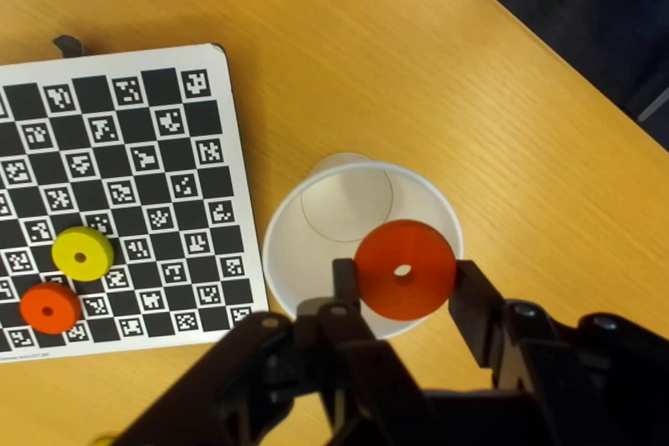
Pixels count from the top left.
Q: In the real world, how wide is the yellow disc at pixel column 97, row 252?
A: 38 mm
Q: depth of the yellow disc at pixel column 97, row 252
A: 292 mm
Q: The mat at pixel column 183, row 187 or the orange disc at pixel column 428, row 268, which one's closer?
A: The orange disc
